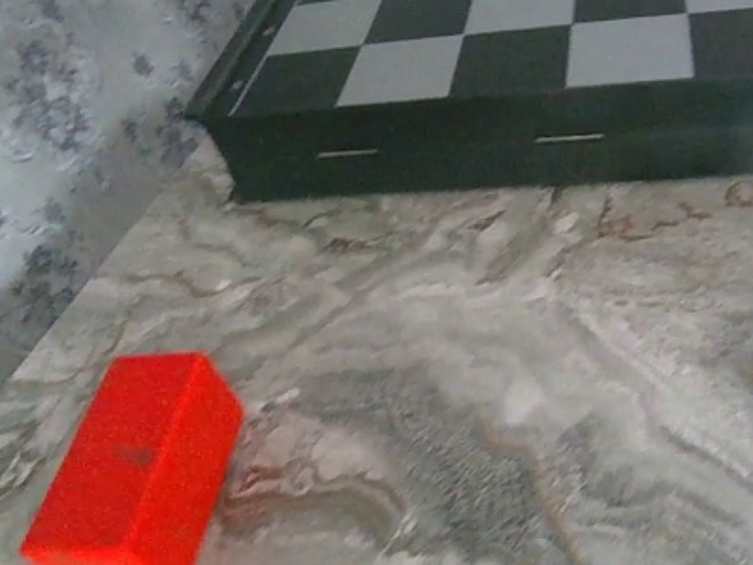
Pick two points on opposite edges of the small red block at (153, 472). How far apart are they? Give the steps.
Physical size ~ 4.0 cm
Opposite edges: (72, 442), (218, 496)
Size in pixels = sqrt((218 - 72)**2 + (496 - 442)**2) = 156 px
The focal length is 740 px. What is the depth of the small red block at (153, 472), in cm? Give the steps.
Distance = focal length * physical size / size in pixels = 740 * 4.0 / 156 = 19.0 cm
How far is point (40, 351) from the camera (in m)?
0.26
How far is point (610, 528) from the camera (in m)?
0.18
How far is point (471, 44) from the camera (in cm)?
26.6
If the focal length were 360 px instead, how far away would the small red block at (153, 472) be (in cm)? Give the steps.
Distance = focal length * physical size / size in pixels = 360 * 4.0 / 156 = 9.2 cm
